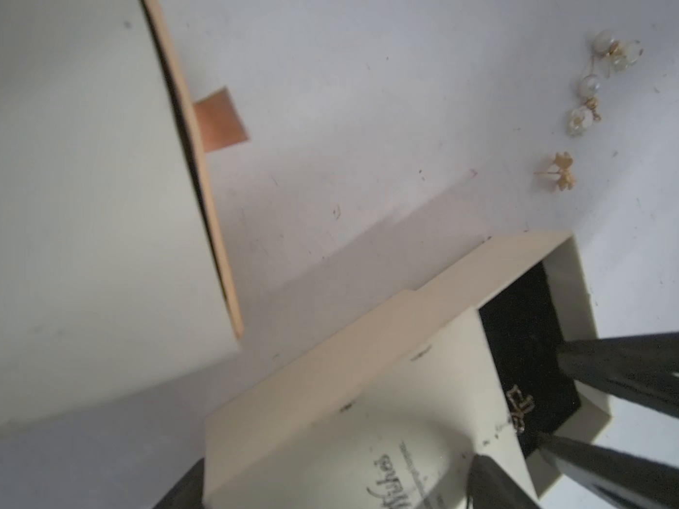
(1) How do the surface at (454, 16) and the surface at (587, 7) compare, which is closer to the camera?
Solution: The surface at (454, 16) is closer to the camera.
(2) Which has the larger distance to the camera, the surface at (313, 70) or the surface at (662, 294)?
Solution: Looks like the surface at (662, 294).
(3) What distance is the surface at (106, 450) from the camera at? No need to be exact.
Solution: Looks like 8 centimetres.
(4) Range to the surface at (328, 379)? No need to be exact.
Solution: Somewhere near 9 centimetres.
(5) Measure how far the surface at (313, 70) and the surface at (328, 379) are from each other. No need to be exact.
Solution: ~9 centimetres
(6) Quick one: depth of the surface at (8, 463)? No need to be exact.
Solution: Roughly 7 centimetres.
